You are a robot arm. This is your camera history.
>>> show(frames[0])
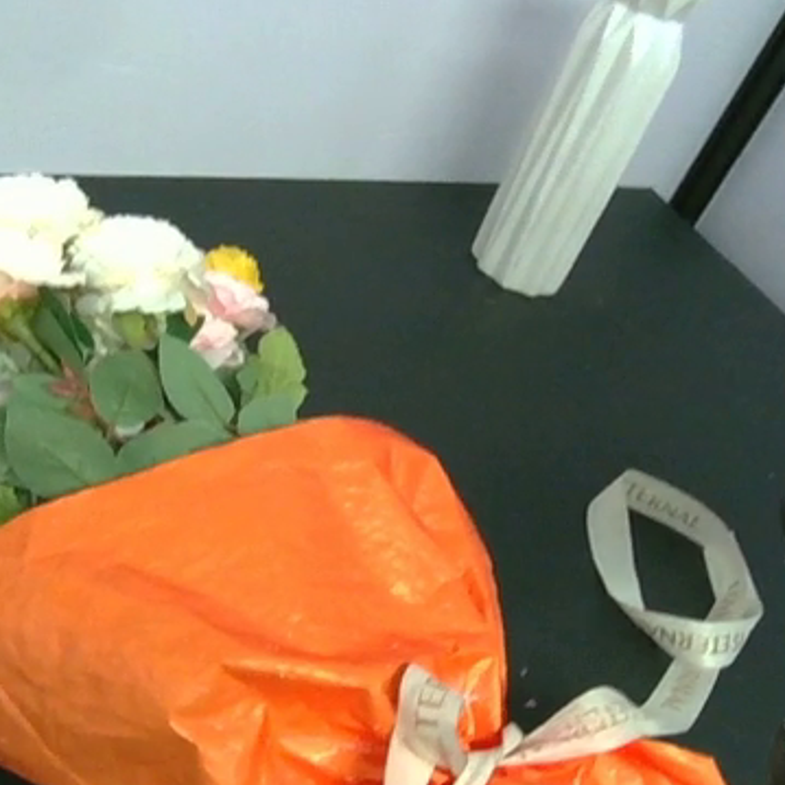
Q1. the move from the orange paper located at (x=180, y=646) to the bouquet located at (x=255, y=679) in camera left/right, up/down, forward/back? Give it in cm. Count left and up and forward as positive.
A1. [-2.6, -1.2, +0.3]

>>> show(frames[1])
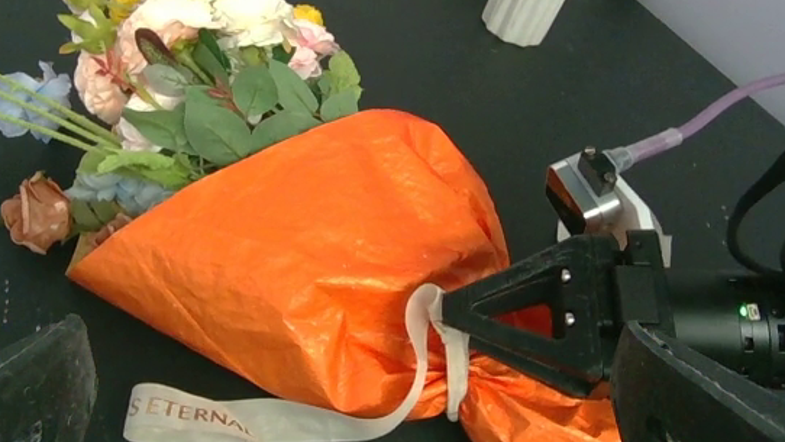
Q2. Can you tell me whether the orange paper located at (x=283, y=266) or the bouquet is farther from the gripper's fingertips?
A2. bouquet

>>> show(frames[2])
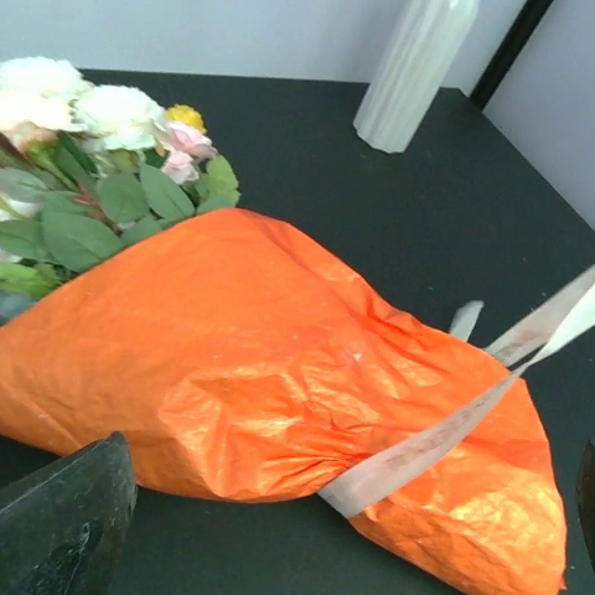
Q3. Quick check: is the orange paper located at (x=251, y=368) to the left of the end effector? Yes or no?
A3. Yes.

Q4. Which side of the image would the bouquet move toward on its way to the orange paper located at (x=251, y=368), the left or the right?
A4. right

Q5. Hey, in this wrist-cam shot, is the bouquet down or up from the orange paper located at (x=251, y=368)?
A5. up

